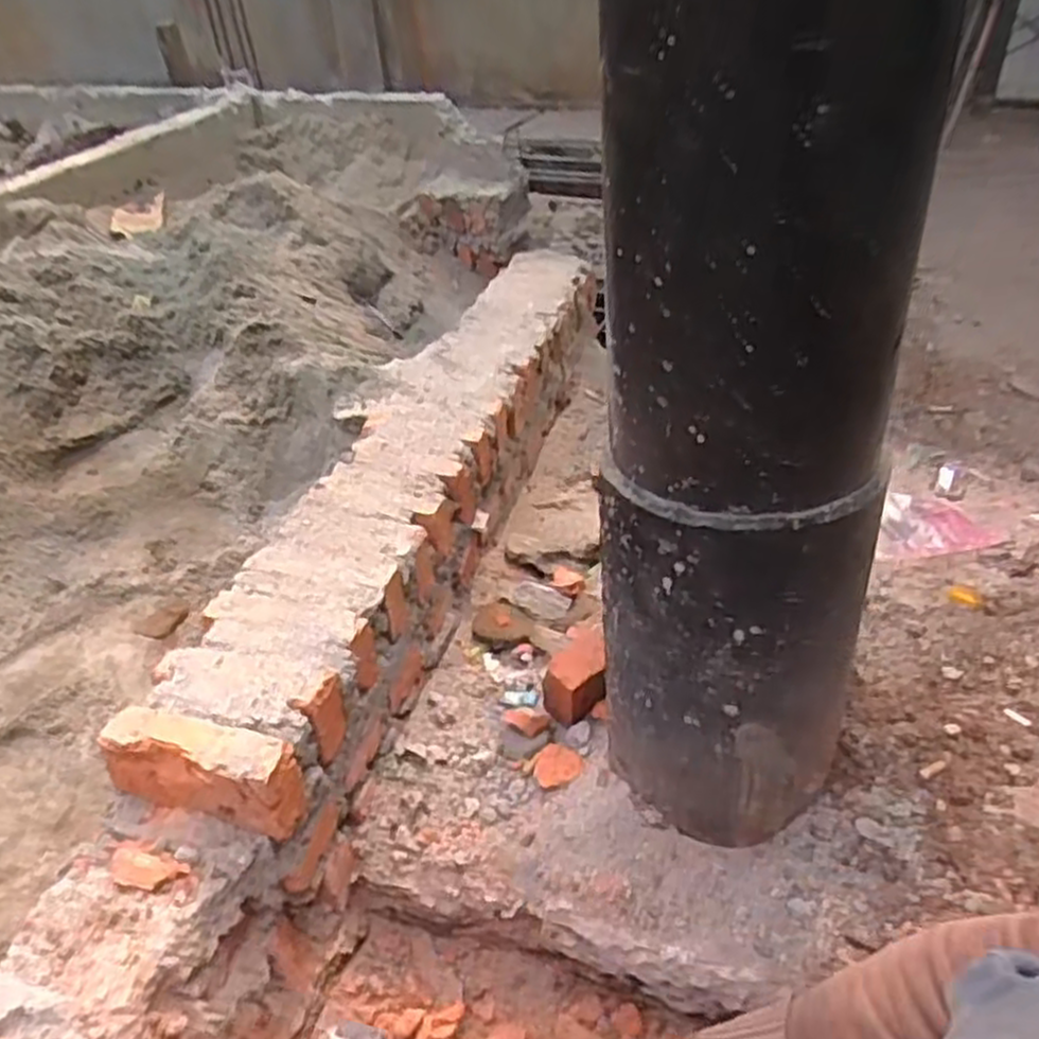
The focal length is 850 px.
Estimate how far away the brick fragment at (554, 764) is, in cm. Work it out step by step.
Opposite edges: (532, 766), (583, 766)
Physical span ≈ 5.1 cm
Apparent span = 583 - 532 = 51 px
Depth = focal length · physical span / apparent span = 850 · 5.1 / 51 = 85.0 cm
